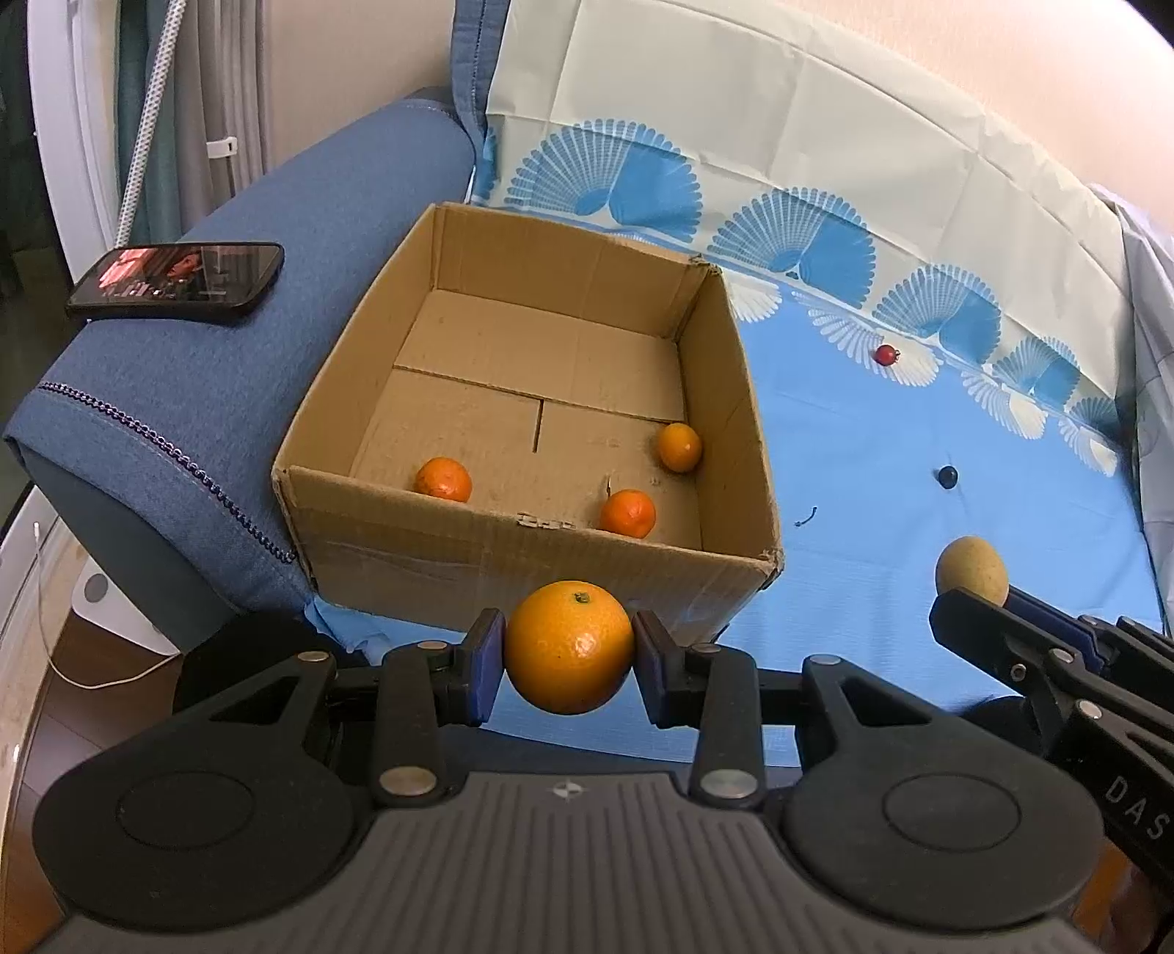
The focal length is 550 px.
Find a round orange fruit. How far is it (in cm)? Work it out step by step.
Position in the image: (442, 478)
Edges: (417, 471), (471, 484)
Size in the image = sqrt((471 - 417)**2 + (484 - 471)**2) = 56 px
Physical size ~ 3.7 cm
Depth = focal length * physical size / size in the image = 550 * 3.7 / 56 = 36.3 cm
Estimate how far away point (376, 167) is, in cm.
45.8
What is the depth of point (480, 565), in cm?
29.5
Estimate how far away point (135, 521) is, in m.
0.213
